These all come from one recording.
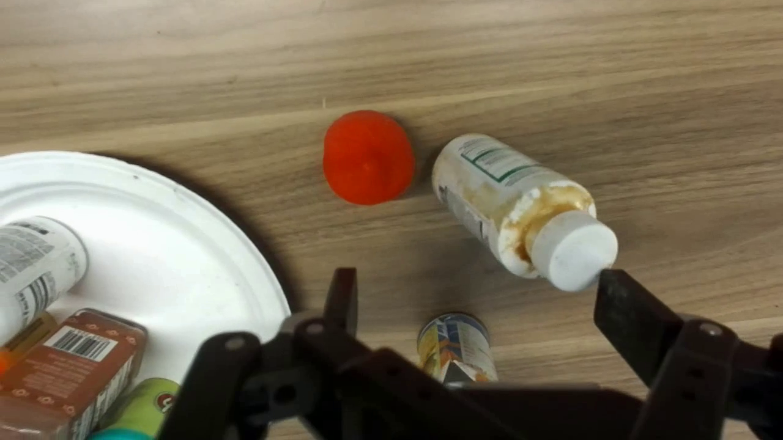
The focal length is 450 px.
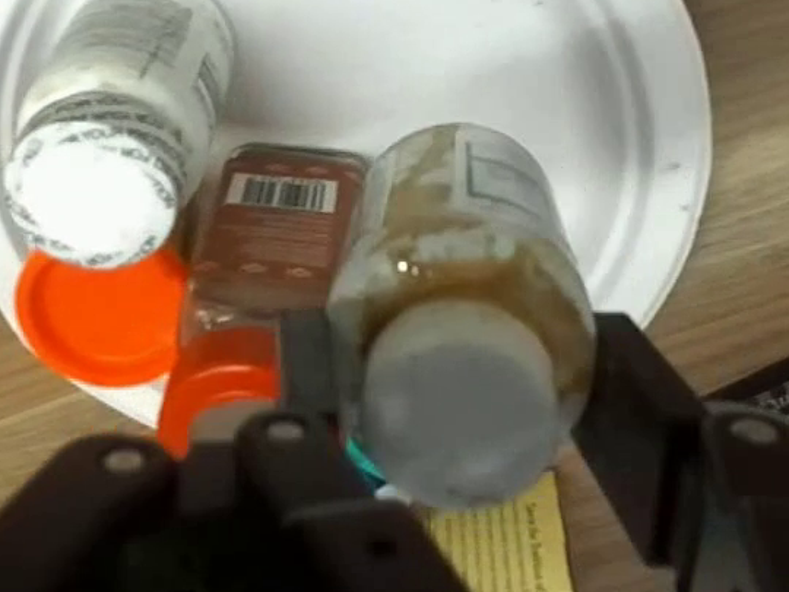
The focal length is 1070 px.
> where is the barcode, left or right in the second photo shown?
Left
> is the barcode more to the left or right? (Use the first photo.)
Left
